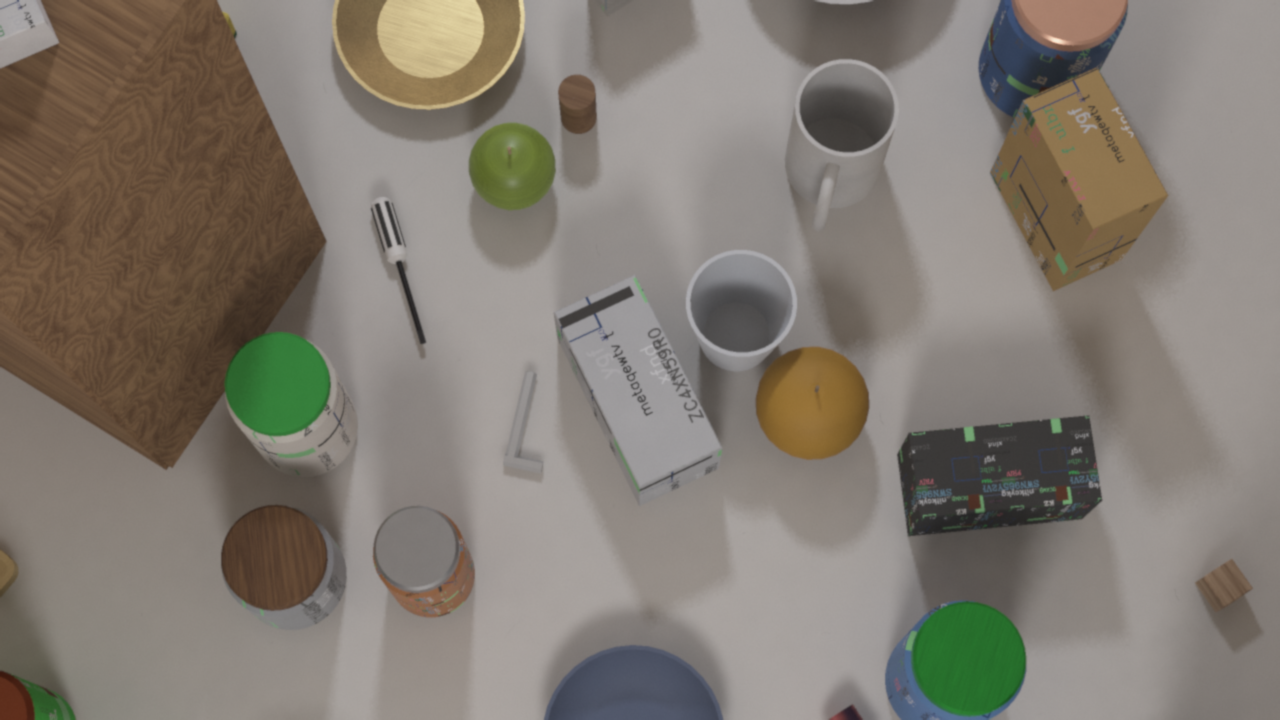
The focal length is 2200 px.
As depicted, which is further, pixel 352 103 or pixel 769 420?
pixel 352 103

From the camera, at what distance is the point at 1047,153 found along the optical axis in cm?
150.7

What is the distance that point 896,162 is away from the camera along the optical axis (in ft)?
5.43

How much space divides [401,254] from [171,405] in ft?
0.69

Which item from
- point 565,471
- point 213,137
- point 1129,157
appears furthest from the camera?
point 565,471

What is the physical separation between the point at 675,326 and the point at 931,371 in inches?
7.51

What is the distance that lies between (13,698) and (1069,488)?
0.72 meters

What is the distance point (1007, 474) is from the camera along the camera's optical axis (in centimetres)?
152.0

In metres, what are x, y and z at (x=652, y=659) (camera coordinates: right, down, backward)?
(0.009, 0.210, -1.540)

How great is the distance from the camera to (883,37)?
168.0 centimetres

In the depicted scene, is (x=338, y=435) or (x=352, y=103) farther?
(x=352, y=103)

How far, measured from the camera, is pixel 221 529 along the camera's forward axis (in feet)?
5.20

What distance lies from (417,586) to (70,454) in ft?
1.03

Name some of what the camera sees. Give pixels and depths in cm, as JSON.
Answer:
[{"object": "cylinder", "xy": [577, 104], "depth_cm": 161.2}, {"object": "mug", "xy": [840, 123], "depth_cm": 165.9}]

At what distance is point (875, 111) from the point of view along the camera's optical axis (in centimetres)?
160.8

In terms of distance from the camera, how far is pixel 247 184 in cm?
141.7

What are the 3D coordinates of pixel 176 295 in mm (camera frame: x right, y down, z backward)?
(-297, -41, -1408)

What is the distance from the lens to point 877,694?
5.106ft
